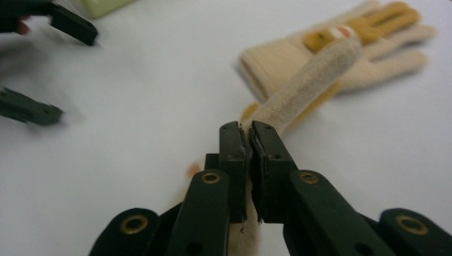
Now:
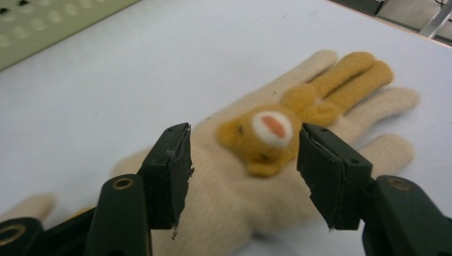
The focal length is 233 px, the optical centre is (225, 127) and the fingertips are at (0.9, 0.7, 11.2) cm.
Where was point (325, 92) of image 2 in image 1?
[373, 23]
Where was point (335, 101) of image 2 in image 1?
[380, 28]
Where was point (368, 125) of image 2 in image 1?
[401, 44]
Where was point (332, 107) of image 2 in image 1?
[378, 30]
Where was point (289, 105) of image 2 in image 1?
[350, 27]
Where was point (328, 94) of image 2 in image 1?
[375, 24]
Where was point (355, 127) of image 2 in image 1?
[392, 43]
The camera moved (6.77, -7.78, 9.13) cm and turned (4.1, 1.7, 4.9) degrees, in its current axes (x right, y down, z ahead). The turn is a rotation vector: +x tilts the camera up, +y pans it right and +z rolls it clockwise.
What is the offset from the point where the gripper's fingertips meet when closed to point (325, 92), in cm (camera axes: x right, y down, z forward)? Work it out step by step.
Match in image 1: (373, 23)
Lens distortion: small
Without the rotation = (373, 23) rotated by (-4.1, -1.7, -4.9) degrees = (351, 33)
Parallax in y = 33 − 92 = -59 px
Pixels from centre = 33 − 127 = -94 px
Depth = (focal length × move down − pixels from centre × move ahead) ÷ parallax = (233 × (-7.78) − (-94) × 9.13) ÷ (-59) = (-1812.74 − (-858.22)) ÷ (-59) = -954.52 ÷ (-59) = 16.2 cm
Right of the camera = (x − centre x) × depth ÷ focal length = (325 − 225) × 16.2 ÷ 233 = 7.0 cm
Down from the camera = (y − centre y) × depth ÷ focal length = (92 − 127) × 16.2 ÷ 233 = -2.4 cm
From the fingertips = (right, down, depth) − fingertips = (7.0, -2.4, 16.2) − (0.9, 0.7, 11.2) = (6.1, -3.1, 5.0) cm
Would closing now pinch that exact spot? no
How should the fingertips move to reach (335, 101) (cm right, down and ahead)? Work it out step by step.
Match in image 1: (380, 28)
Lens distortion: small
Without the rotation = (380, 28) rotated by (-4.1, -1.7, -4.9) degrees = (358, 37)
Parallax in y = 37 − 101 = -64 px
Pixels from centre = 37 − 127 = -90 px
Depth = (focal length × move down − pixels from centre × move ahead) ÷ parallax = (233 × (-7.78) − (-90) × 9.13) ÷ (-64) = (-1812.74 − (-821.7)) ÷ (-64) = -991.04 ÷ (-64) = 15.5 cm
Right of the camera = (x − centre x) × depth ÷ focal length = (335 − 225) × 15.5 ÷ 233 = 7.3 cm
Down from the camera = (y − centre y) × depth ÷ focal length = (101 − 127) × 15.5 ÷ 233 = -1.7 cm
From the fingertips = (right, down, depth) − fingertips = (7.3, -1.7, 15.5) − (0.9, 0.7, 11.2) = (6.4, -2.4, 4.3) cm
Would closing now pinch that exact spot? no
